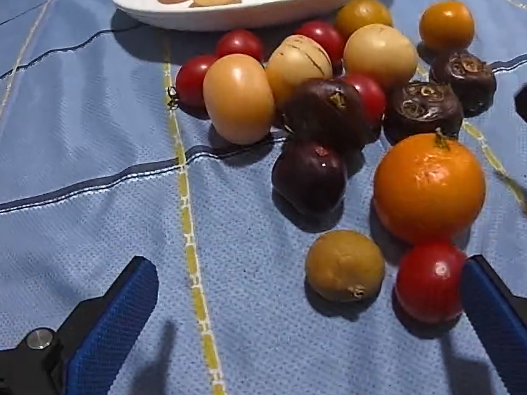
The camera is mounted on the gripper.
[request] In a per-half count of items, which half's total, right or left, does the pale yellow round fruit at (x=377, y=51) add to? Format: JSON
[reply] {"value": "right"}
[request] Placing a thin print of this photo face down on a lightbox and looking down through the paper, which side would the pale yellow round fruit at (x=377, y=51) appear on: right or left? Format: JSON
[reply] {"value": "left"}
